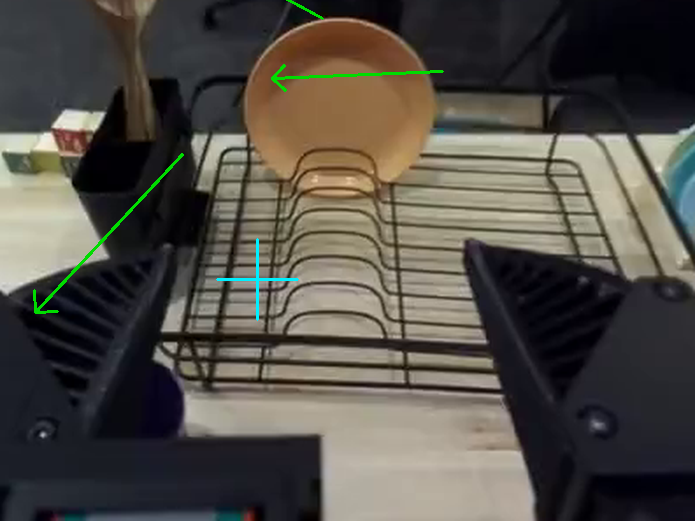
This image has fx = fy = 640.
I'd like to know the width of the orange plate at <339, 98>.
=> Roughly 171 mm.
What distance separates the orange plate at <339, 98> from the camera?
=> It's 603 mm away.
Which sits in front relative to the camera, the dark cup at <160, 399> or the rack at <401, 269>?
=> The dark cup is the nearer one.
